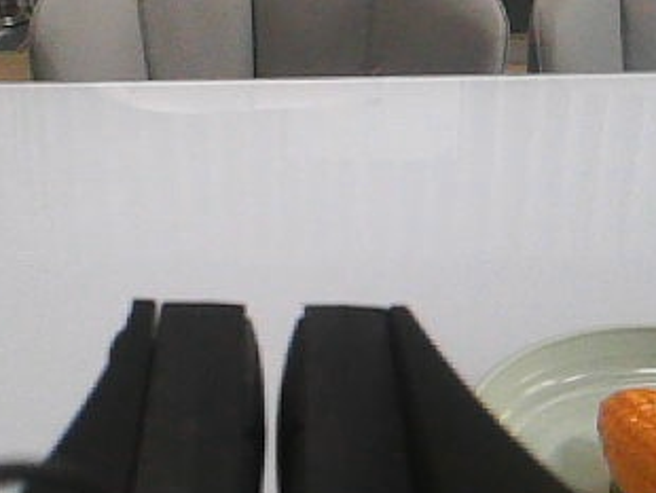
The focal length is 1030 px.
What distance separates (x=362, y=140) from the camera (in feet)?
2.45

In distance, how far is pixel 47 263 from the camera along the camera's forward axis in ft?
1.87

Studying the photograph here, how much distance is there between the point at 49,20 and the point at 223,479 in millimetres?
977

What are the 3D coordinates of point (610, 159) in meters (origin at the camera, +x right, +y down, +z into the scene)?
(0.191, -0.059, 0.714)

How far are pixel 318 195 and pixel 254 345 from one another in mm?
551

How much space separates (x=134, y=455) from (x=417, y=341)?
3.2cm

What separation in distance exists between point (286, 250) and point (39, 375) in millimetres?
166

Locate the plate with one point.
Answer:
[568,381]

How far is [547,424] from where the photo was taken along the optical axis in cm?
42.3

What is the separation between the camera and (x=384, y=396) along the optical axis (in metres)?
0.10

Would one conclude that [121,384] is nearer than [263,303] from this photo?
Yes

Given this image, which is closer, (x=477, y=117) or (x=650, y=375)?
(x=650, y=375)

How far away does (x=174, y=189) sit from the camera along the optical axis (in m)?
0.67

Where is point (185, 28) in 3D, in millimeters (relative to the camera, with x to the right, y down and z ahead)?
(-155, -236, 1105)

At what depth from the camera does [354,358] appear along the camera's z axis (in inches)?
4.11

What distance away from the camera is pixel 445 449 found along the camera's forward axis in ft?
0.28

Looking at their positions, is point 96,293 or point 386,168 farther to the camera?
point 386,168

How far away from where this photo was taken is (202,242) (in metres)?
0.60
